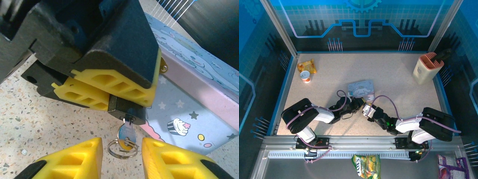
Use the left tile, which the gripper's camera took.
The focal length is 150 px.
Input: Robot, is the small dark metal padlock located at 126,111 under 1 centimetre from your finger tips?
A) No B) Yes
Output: A
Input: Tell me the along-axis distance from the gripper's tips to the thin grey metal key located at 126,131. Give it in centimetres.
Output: 0.6 centimetres.
